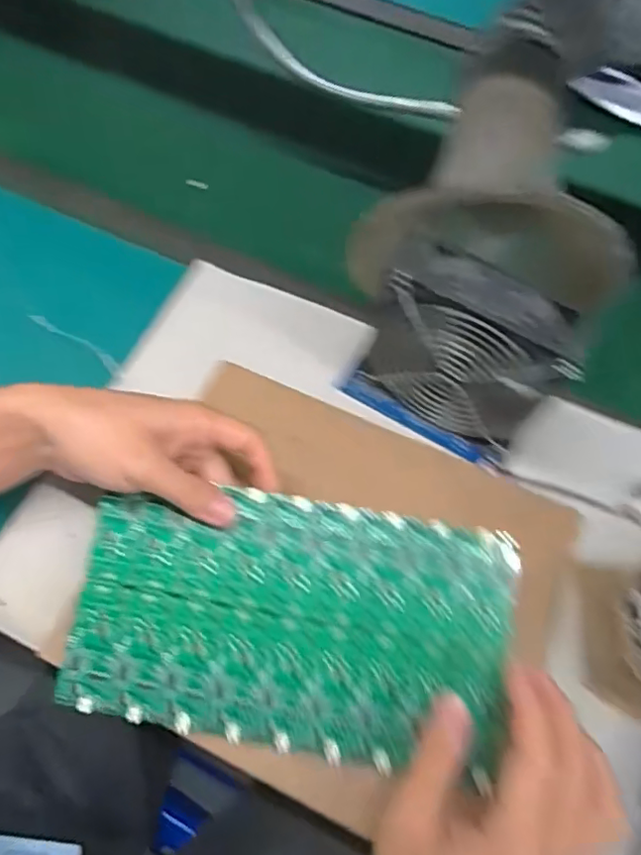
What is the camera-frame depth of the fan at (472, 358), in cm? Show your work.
Edge pixels: (391, 274), (576, 380)
Physical size across the view ≈ 14.2 cm
Apparent size = √((576 − 391)² + (380 − 274)²) = 213 px
Focal length ≈ 570 px
Depth = focal length × physical size ÷ apparent size = 570 × 14.2 ÷ 213 = 38.0 cm
